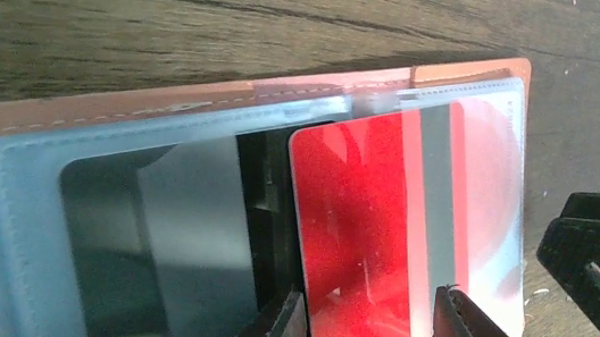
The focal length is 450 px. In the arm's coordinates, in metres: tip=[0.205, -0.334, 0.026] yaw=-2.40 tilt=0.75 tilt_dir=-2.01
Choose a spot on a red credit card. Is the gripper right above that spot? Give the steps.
Red credit card: at (386, 215)
Spot straight below the gripper: (340, 300)
Error right in the image ≈ 0.014 m
Error up in the image ≈ 0.018 m
Image right, in the arm's axes = (cos(yaw), sin(yaw)) = (cos(-2.40), sin(-2.40)) = (-0.737, -0.675)
Image up, in the arm's axes = (-sin(yaw), cos(yaw)) = (0.675, -0.737)
Move = error right × image right + error up × image up = 0.014 × (-0.737, -0.675) + 0.018 × (0.675, -0.737) = (0.002, -0.023) m
Goal = tip + move = (0.205, -0.334) + (0.002, -0.023) = (0.207, -0.357) m
Distance to move = √(0.002² + (-0.023)²) = 0.023 m
Lined up (within 0.02 m)? 0.023 ≥ 0.02, so no
